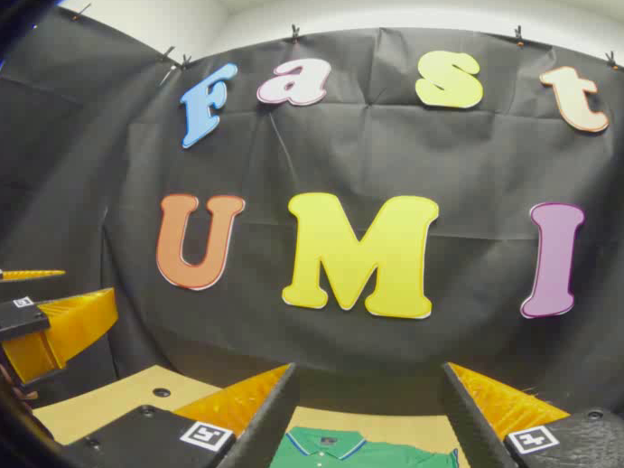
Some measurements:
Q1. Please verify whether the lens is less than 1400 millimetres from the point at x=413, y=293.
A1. Yes

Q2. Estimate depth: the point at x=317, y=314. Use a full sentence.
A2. The z-distance from the camera to the point at x=317, y=314 is 654 millimetres.

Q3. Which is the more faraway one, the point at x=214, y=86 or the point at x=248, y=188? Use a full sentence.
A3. For the point at x=214, y=86 versus the point at x=248, y=188, the deeper object is the point at x=214, y=86.

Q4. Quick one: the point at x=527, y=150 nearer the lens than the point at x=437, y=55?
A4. Yes

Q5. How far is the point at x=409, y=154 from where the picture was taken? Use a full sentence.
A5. The point at x=409, y=154 sits 664 millimetres from the camera.

